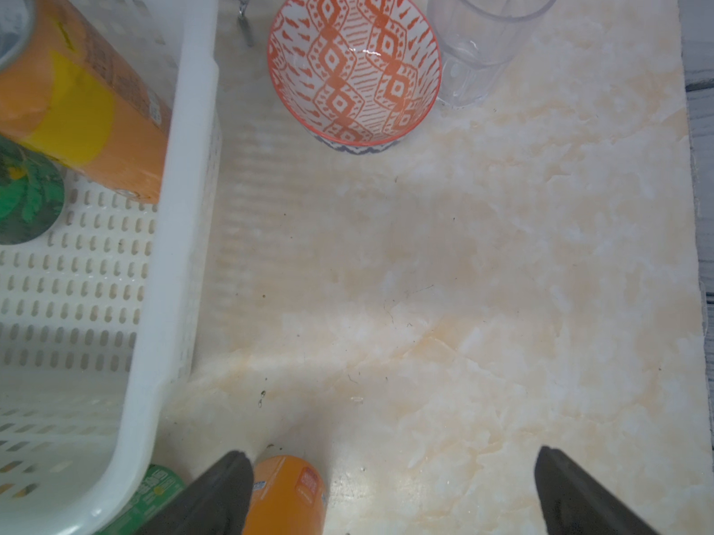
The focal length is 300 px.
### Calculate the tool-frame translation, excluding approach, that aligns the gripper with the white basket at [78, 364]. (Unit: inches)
8.8 inches left and 2.1 inches down.

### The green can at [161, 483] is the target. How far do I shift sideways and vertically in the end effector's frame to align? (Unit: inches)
6.0 inches left and 4.2 inches down.

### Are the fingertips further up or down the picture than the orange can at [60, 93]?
Down.

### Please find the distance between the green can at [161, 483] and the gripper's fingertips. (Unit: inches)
7.7 inches.

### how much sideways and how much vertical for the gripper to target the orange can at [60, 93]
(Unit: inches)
5.6 inches left and 3.8 inches up.

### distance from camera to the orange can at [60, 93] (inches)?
5.0 inches.

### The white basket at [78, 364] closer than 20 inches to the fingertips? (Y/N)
Y.

